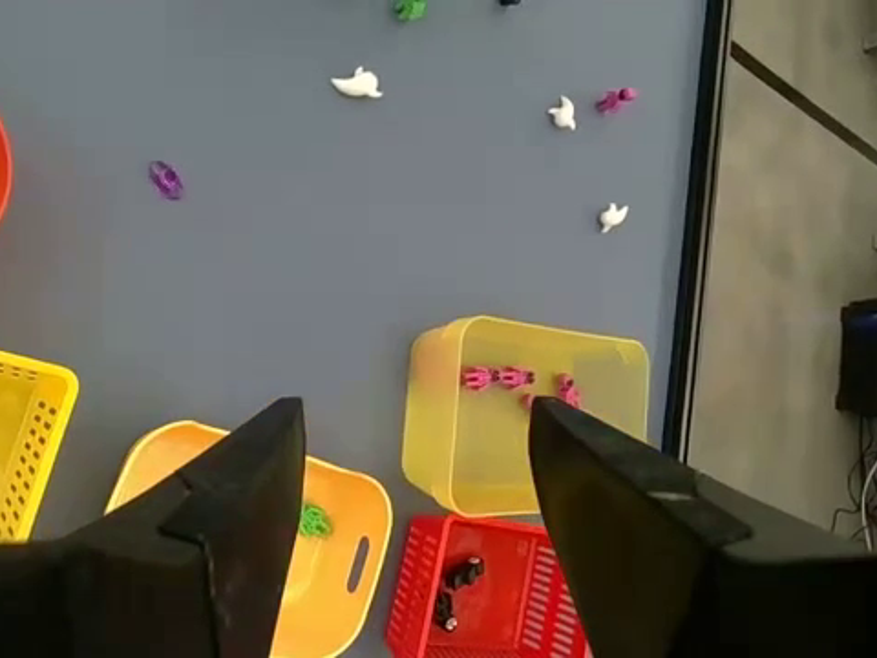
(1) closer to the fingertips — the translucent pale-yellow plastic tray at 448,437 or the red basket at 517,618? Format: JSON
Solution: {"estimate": "translucent pale-yellow plastic tray"}
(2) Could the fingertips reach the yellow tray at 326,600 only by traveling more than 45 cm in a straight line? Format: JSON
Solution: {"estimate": false}
